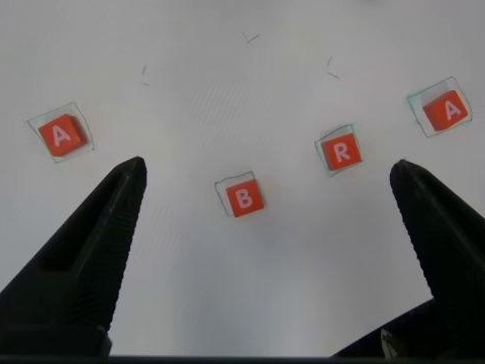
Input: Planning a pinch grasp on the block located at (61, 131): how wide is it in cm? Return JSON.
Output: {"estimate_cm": 3.4}
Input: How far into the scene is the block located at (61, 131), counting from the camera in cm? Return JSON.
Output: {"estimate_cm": 29.9}
